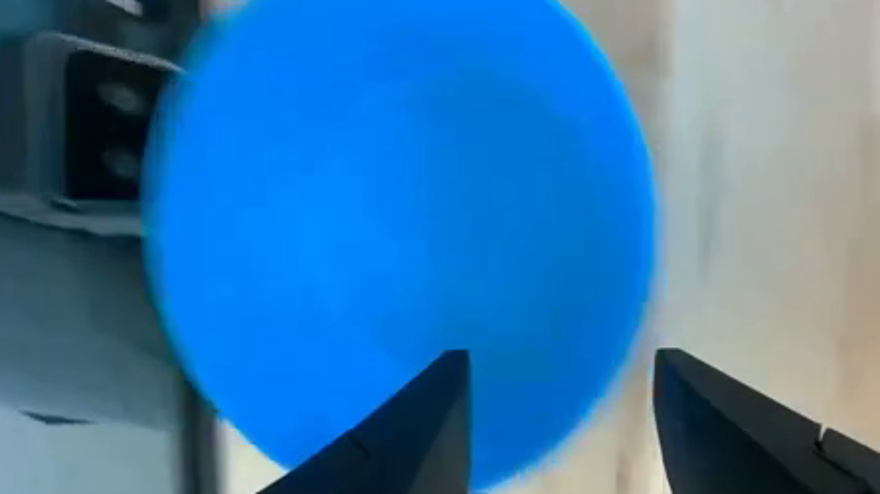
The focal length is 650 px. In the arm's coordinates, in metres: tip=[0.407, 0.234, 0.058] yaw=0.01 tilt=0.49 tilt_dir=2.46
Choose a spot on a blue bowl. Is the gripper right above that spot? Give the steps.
Blue bowl: pixel (404, 206)
Where the gripper would land: (603, 368)
Error right in the picture: about -0.066 m
Error up in the picture: about 0.034 m
Picture right, in the arm's axes = (cos(yaw), sin(yaw)) = (cos(0.01), sin(0.01)) = (1.000, 0.010)
Picture up, in the arm's axes = (-sin(yaw), cos(yaw)) = (-0.010, 1.000)
Move = error right * picture right + error up * picture up = -0.066 * (1.000, 0.010) + 0.034 * (-0.010, 1.000) = (-0.066, 0.033) m
New position = tip + move = (0.407, 0.234) + (-0.066, 0.033) = (0.341, 0.267) m
Length of the move = sqrt((-0.066)^2 + 0.033^2) = 0.074 m
Lined up (within 0.02 m)? 0.074 >= 0.02, so no
